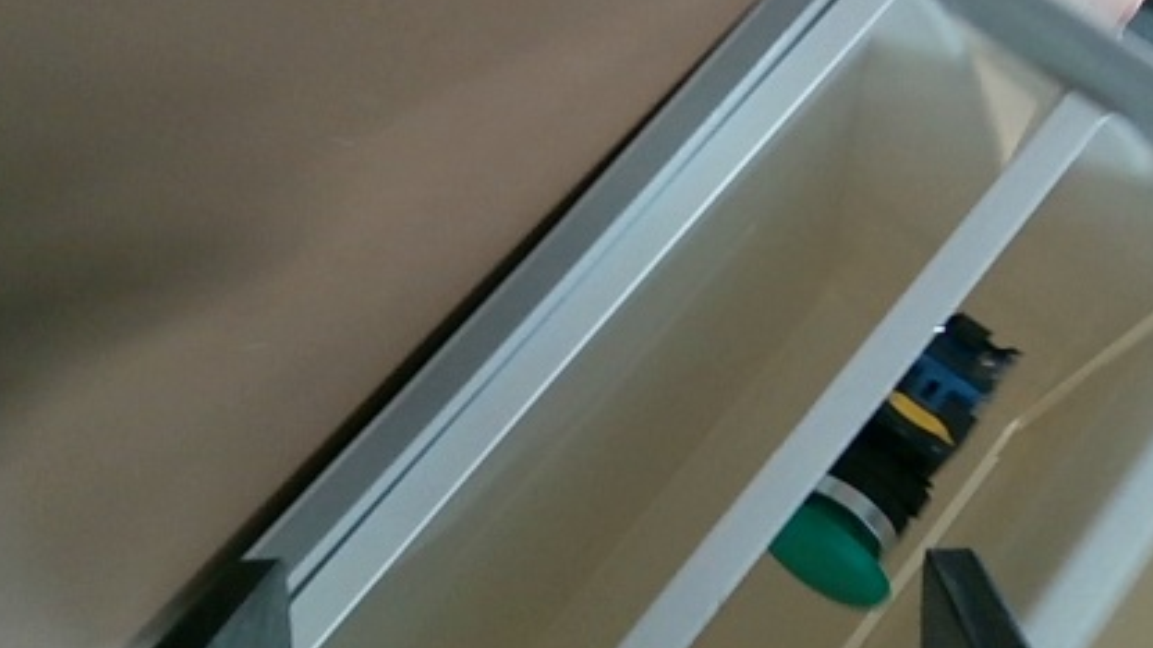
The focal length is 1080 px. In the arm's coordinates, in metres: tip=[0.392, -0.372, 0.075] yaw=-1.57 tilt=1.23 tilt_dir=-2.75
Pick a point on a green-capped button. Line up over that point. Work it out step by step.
Green-capped button: pixel (841, 549)
Spot straight below the gripper: (271, 246)
Offset right in the picture ≈ 0.043 m
Offset up in the picture ≈ -0.111 m
Picture right, in the arm's axes = (cos(yaw), sin(yaw)) = (cos(-1.57), sin(-1.57)) = (0.001, -1.000)
Picture up, in the arm's axes = (-sin(yaw), cos(yaw)) = (1.000, 0.001)
Move = offset right × picture right + offset up × picture up = 0.043 × (0.001, -1.000) + (-0.111) × (1.000, 0.001) = (-0.111, -0.043) m
Target = tip + move = (0.392, -0.372) + (-0.111, -0.043) = (0.281, -0.415) m
Distance to move = √((-0.111)² + (-0.043)²) = 0.119 m
Lined up already (within 0.02 m)? 0.119 ≥ 0.02, so no
